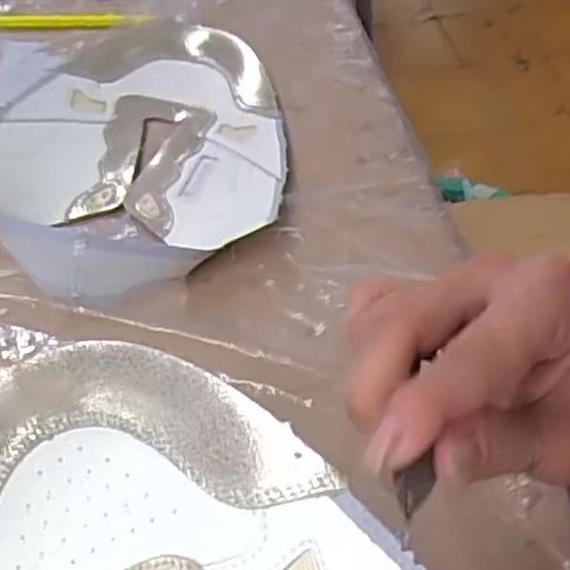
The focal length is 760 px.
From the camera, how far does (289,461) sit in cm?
19.0

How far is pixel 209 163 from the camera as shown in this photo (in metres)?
0.442

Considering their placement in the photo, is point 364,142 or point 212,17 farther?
point 212,17

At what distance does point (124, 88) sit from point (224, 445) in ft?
1.098

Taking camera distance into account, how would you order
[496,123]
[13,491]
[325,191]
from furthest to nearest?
[496,123] > [325,191] > [13,491]

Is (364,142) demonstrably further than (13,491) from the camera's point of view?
Yes

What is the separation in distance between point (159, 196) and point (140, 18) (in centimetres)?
17.9

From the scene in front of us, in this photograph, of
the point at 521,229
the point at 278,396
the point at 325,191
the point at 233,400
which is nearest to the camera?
the point at 233,400

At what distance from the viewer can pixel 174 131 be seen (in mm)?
461

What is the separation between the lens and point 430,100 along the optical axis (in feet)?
5.306

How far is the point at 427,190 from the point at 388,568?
289 mm

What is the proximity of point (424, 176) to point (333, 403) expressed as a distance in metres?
0.160

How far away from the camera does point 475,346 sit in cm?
20.7

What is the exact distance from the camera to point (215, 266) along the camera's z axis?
1.300 feet

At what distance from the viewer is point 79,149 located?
444mm

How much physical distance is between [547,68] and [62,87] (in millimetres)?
1486

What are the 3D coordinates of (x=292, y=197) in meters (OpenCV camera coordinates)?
(0.004, -0.048, 0.419)

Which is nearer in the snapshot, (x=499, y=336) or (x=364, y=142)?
(x=499, y=336)

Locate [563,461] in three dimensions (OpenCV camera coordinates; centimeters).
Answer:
(8.1, 5.1, 22.1)

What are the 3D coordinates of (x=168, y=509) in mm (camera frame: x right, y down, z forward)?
(-31, 60, 200)

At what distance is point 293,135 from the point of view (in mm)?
458

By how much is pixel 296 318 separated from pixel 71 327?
0.366ft

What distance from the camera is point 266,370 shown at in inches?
13.95
